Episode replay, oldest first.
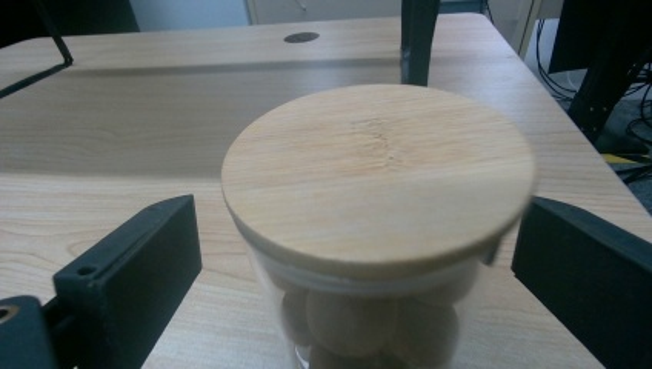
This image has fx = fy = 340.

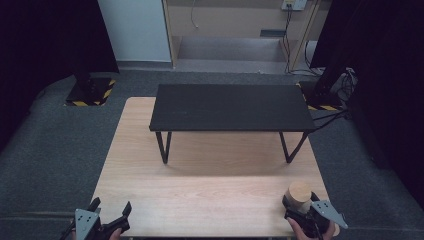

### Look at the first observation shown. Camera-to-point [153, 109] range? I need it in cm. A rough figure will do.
33

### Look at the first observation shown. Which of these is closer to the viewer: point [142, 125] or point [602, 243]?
point [602, 243]

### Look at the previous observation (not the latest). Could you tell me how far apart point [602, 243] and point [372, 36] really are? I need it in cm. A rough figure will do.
46

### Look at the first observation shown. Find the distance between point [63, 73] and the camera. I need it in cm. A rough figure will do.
44

